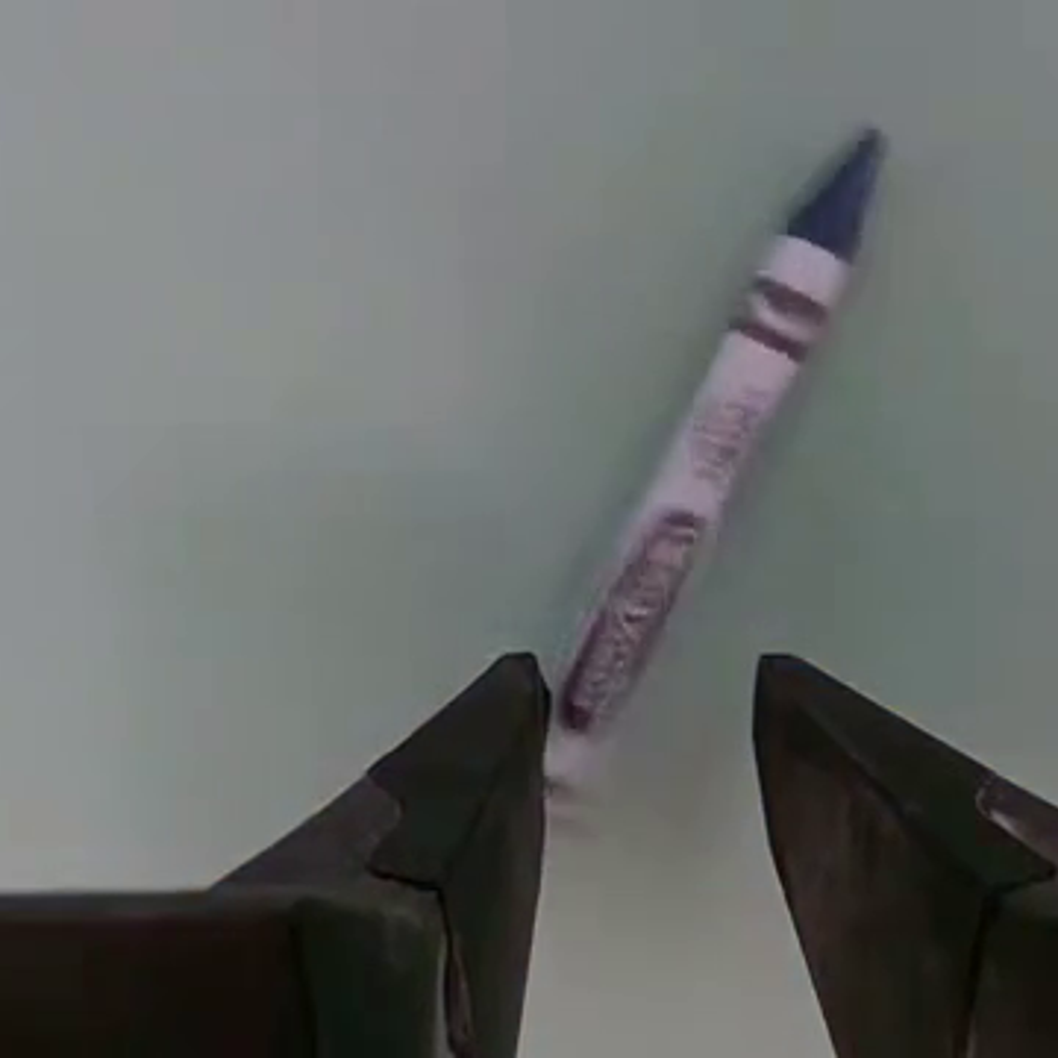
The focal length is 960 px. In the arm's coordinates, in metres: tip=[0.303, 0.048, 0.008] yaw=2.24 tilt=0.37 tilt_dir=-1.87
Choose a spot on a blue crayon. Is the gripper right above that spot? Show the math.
Blue crayon: pixel (706, 483)
Going straight down, the gripper lands at: (648, 703)
Error right in the image: about 0.007 m
Error up in the image: about 0.025 m
Image right, in the arm's axes = (cos(yaw), sin(yaw)) = (cos(2.24), sin(2.24)) = (-0.620, 0.784)
Image up, in the arm's axes = (-sin(yaw), cos(yaw)) = (-0.784, -0.620)
Move = error right * image right + error up * image up = 0.007 * (-0.620, 0.784) + 0.025 * (-0.784, -0.620) = (-0.024, -0.010) m
Goal = tip + move = (0.303, 0.048) + (-0.024, -0.010) = (0.279, 0.038) m
Length of the move = sqrt((-0.024)^2 + (-0.010)^2) = 0.026 m
Lined up (within 0.02 m)? 0.026 >= 0.02, so no
